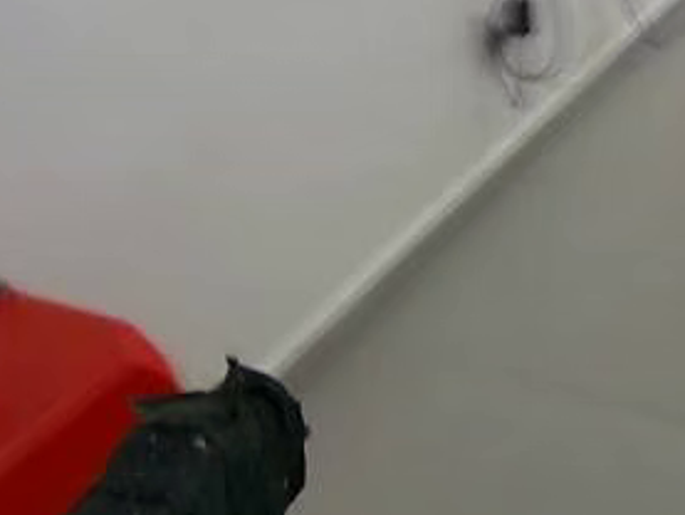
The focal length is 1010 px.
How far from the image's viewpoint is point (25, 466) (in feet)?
2.187

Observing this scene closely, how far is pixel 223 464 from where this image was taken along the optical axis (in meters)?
0.085

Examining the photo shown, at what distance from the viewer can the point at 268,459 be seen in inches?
3.70

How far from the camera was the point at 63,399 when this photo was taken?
0.704 meters
